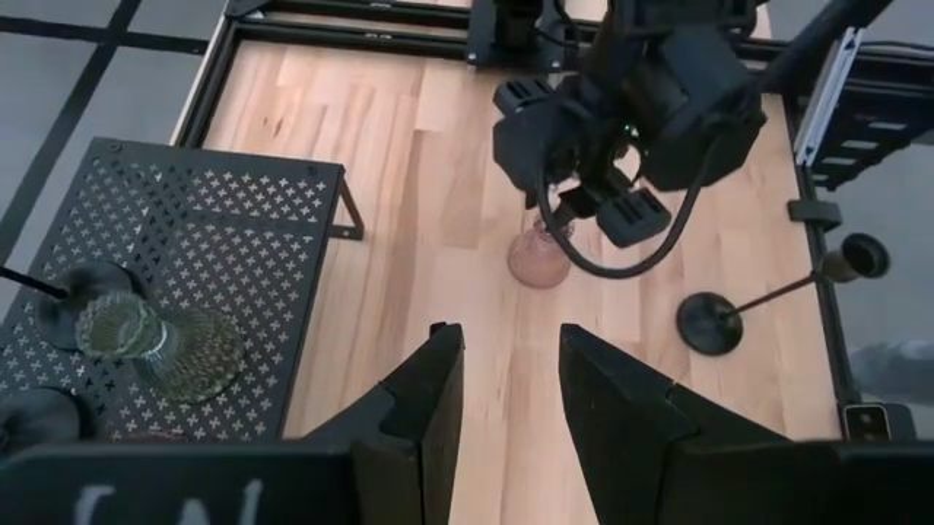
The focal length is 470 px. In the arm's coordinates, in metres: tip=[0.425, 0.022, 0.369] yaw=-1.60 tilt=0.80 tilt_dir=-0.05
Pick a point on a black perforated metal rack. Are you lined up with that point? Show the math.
Black perforated metal rack: at (212, 219)
Going straight down, the gripper lands at: (474, 460)
Error right in the picture ~ -0.216 m
Error up in the picture ~ 0.170 m
Picture right, in the arm's axes = (cos(yaw), sin(yaw)) = (cos(-1.60), sin(-1.60)) = (-0.029, -1.000)
Picture up, in the arm's axes = (-sin(yaw), cos(yaw)) = (1.000, -0.029)
Move = error right * picture right + error up * picture up = -0.216 * (-0.029, -1.000) + 0.170 * (1.000, -0.029) = (0.176, 0.211) m
Target = tip + move = (0.425, 0.022) + (0.176, 0.211) = (0.601, 0.233) m
Length of the move = sqrt(0.176**2 + 0.211**2) = 0.275 m
Lined up (within 0.02 m)? 0.275 >= 0.02, so no
